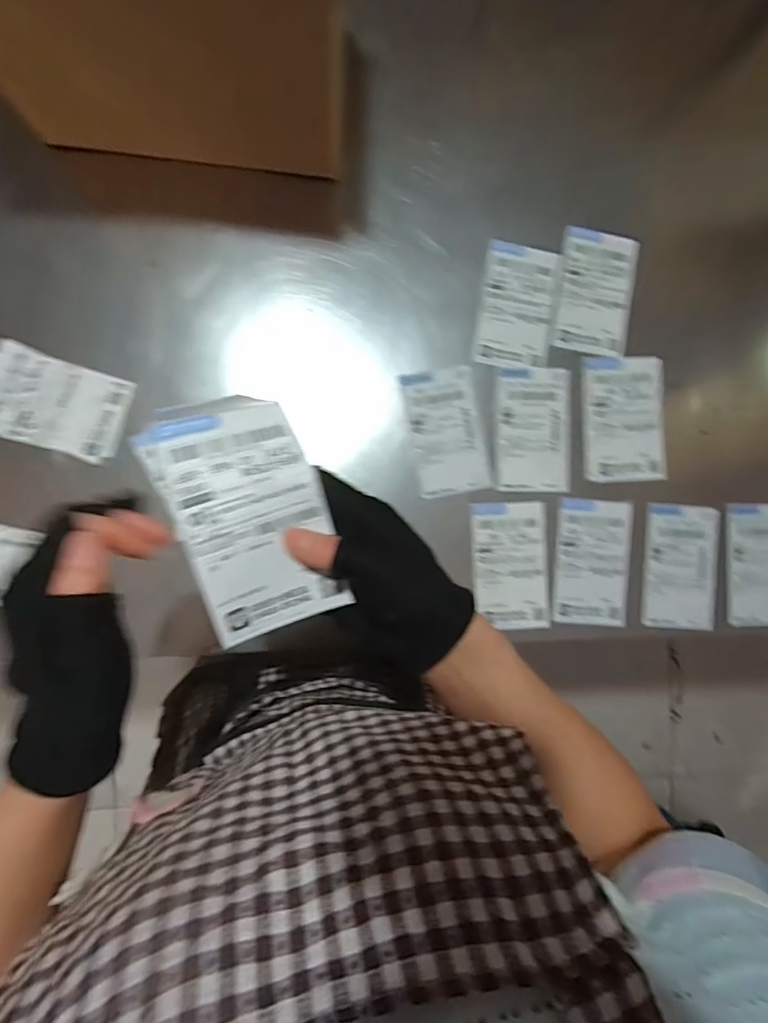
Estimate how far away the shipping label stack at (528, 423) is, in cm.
52.9
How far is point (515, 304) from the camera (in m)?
0.521
